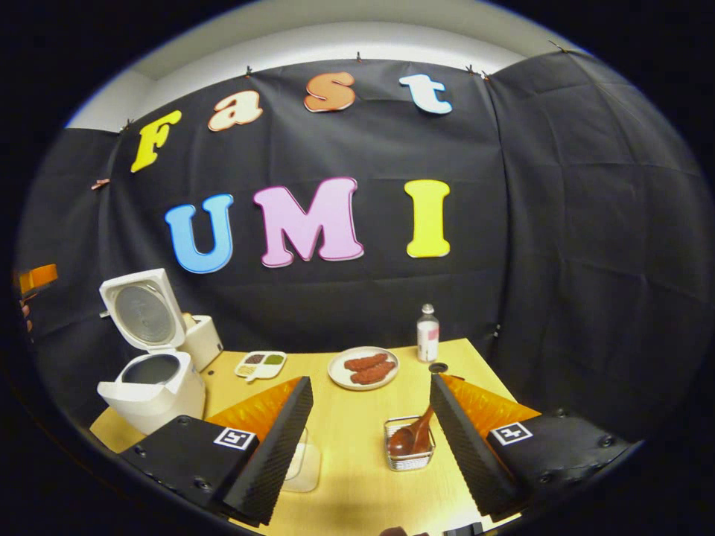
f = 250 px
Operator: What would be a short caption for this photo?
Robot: Gripper over a tabletop cooking setup
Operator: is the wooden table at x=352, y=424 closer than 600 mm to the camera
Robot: yes
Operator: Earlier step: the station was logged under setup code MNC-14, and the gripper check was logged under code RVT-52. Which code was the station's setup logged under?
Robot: The station's setup was logged under code MNC-14.
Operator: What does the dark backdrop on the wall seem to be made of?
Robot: Black fabric
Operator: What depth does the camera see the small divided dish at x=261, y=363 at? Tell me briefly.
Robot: Along the camera's viewing axis, the small divided dish at x=261, y=363 is 685 mm out.
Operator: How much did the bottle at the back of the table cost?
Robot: The photo doesn't show the bottle's price, so I can't tell.
